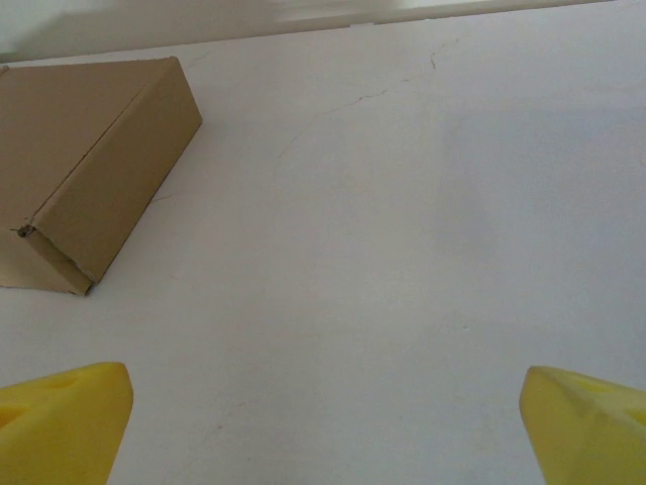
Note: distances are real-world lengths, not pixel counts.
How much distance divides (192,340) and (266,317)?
0.036 m

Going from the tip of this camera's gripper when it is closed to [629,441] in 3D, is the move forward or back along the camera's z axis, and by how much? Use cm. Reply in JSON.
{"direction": "back", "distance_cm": 3.0}

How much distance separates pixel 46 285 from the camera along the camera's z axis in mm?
212

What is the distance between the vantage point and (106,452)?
3.38 inches

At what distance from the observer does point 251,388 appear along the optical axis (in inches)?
6.55

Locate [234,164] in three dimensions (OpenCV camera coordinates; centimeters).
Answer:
(-5.7, -5.2, 26.3)

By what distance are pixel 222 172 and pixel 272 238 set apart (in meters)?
0.072

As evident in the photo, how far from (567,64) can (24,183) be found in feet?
1.128

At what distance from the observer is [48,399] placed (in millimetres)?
72

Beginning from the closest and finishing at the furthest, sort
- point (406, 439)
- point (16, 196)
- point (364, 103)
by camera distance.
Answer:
point (406, 439), point (16, 196), point (364, 103)

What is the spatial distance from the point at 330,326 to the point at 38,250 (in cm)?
14.3

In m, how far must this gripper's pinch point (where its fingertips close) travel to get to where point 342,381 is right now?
0.072

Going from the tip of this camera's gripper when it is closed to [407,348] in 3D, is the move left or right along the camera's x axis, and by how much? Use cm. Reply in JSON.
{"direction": "right", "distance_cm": 3.5}

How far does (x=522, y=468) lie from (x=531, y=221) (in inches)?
4.44

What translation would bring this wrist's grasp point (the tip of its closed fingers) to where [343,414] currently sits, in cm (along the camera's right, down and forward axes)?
(0.7, 3.3, 6.0)

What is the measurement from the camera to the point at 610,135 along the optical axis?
22.3cm

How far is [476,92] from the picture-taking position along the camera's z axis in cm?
26.9

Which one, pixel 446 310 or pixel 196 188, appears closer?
pixel 446 310

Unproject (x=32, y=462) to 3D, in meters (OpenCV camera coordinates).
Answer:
(-0.048, 0.036, 0.065)

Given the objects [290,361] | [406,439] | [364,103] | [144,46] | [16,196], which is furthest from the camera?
[144,46]

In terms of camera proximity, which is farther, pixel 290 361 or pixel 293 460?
pixel 290 361

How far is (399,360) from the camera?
0.164 m

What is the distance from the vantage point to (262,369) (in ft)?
0.560

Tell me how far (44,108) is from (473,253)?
27.1 centimetres

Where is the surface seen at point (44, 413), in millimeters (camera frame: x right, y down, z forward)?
(-48, 30, 68)

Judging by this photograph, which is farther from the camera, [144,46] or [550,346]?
[144,46]

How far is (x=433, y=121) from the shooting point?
257mm
